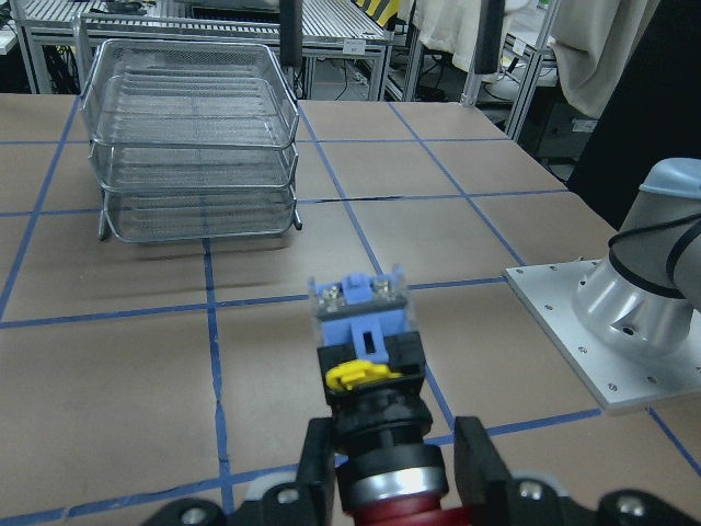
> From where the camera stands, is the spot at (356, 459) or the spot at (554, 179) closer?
spot at (356, 459)
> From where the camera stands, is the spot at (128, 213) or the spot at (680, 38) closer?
spot at (128, 213)
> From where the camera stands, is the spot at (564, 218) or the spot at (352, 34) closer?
spot at (564, 218)
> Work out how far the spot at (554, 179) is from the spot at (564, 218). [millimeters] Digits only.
168
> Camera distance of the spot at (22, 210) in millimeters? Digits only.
746
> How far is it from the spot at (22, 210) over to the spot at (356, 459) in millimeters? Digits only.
794
